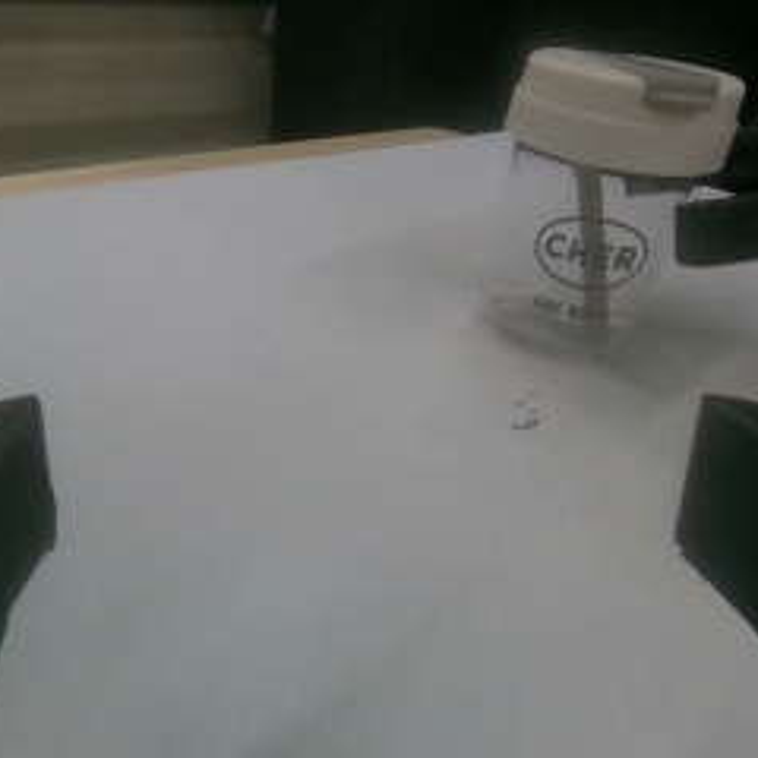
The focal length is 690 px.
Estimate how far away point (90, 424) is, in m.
0.232
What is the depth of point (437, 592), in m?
0.185
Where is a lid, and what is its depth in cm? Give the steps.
Pixel: (630, 115)
Edges: (517, 94), (735, 131)
Span in the image = √((735 - 517)² + (131 - 94)²) = 221 px
Real span ≈ 8.0 cm
Distance = focal length × real span / span in the image = 690 × 8.0 / 221 = 25.0 cm
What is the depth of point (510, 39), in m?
1.066
